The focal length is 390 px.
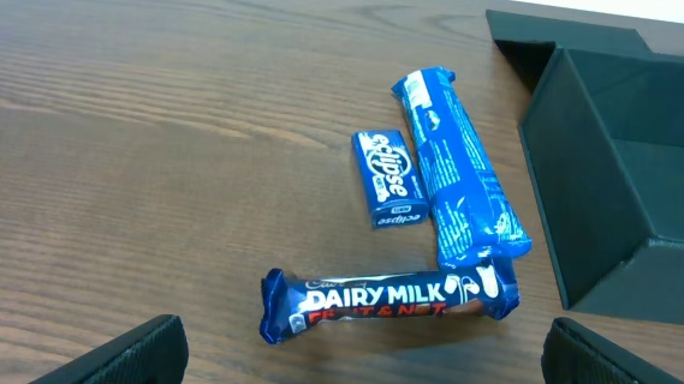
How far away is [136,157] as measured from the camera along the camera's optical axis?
29.9 centimetres

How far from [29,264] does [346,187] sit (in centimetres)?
20.0

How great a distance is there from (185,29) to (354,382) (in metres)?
0.395

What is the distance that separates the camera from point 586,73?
29.9cm

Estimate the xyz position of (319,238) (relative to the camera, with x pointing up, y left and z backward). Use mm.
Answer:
(-31, 15, -258)

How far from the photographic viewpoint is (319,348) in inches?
8.30

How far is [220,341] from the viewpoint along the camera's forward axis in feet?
0.694

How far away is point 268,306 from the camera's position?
0.200 m

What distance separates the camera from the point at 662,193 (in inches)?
11.71

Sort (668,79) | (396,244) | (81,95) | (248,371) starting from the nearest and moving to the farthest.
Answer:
(248,371), (396,244), (668,79), (81,95)

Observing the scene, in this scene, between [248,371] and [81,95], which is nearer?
[248,371]

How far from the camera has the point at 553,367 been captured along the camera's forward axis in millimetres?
88

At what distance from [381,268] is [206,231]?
0.116 metres

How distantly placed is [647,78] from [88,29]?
0.523 metres

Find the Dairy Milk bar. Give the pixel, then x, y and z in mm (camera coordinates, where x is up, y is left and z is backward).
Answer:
(388, 301), at (-59, -25, -207)

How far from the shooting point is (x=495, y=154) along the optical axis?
0.321 meters

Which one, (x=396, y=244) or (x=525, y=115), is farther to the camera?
(x=525, y=115)

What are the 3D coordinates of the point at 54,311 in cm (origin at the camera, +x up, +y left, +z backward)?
(-6.6, 15.7, -21.9)
